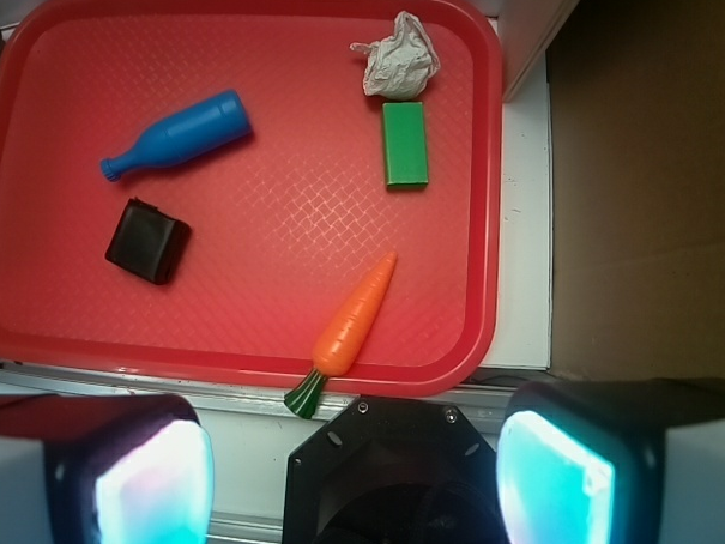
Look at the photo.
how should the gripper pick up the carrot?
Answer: Grip across the middle, gently
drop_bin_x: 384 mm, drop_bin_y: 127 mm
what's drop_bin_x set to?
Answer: 384 mm
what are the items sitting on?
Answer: They're on a red tray with a textured surface.
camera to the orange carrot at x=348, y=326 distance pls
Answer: 273 mm
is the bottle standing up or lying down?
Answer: The bottle is lying on its side.
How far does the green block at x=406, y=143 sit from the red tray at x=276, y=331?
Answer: 169 mm
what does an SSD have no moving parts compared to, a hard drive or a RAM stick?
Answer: A hard drive
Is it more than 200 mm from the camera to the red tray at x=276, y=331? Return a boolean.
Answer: true
